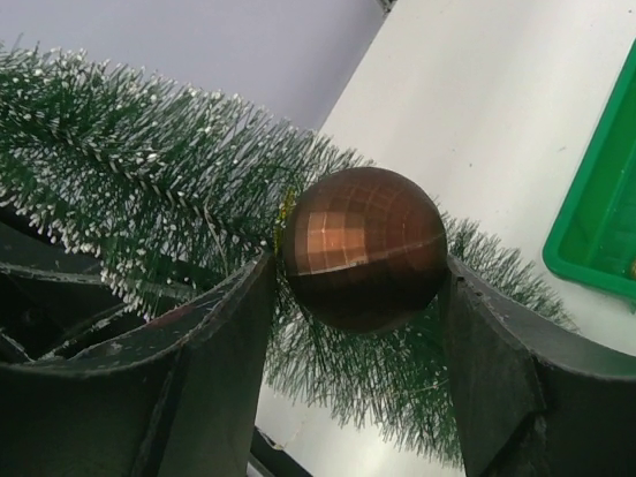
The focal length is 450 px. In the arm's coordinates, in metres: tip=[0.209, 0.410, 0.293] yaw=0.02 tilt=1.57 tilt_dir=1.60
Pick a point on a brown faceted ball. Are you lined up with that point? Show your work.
Brown faceted ball: pixel (364, 247)
Spot straight below the gripper: (357, 265)
Error right in the picture: about 0.014 m
Error up in the picture: about -0.007 m, ignoring height (the point only appears above the landing spot because of the viewpoint)
Picture right, in the arm's axes = (cos(yaw), sin(yaw)) = (cos(0.02), sin(0.02)) = (1.000, 0.020)
Picture up, in the arm's axes = (-sin(yaw), cos(yaw)) = (-0.020, 1.000)
Move = error right * picture right + error up * picture up = 0.014 * (1.000, 0.020) + (-0.007) * (-0.020, 1.000) = (0.014, -0.007) m
Target = tip + move = (0.209, 0.410) + (0.014, -0.007) = (0.223, 0.403) m
Distance to move = sqrt(0.014^2 + (-0.007)^2) = 0.016 m
Lined up (within 0.02 m)? 0.016 < 0.02, so yes
